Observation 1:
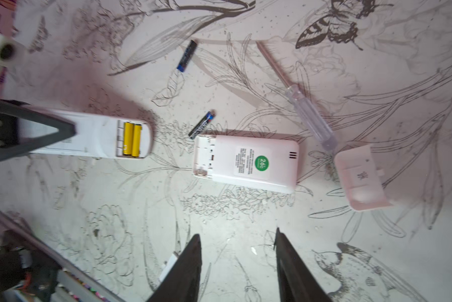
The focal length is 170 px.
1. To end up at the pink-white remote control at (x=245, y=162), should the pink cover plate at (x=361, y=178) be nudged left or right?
Left
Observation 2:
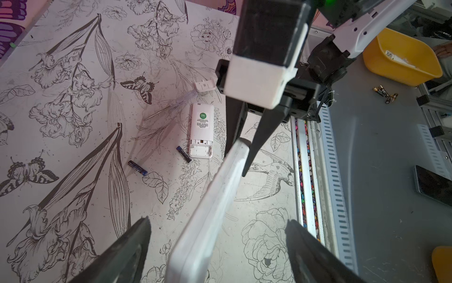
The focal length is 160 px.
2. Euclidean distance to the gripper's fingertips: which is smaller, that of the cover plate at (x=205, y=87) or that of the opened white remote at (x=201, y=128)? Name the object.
The opened white remote
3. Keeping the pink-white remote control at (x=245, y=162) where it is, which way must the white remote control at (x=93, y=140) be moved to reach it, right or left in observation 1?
Right
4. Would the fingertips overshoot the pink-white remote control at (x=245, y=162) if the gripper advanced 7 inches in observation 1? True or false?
True
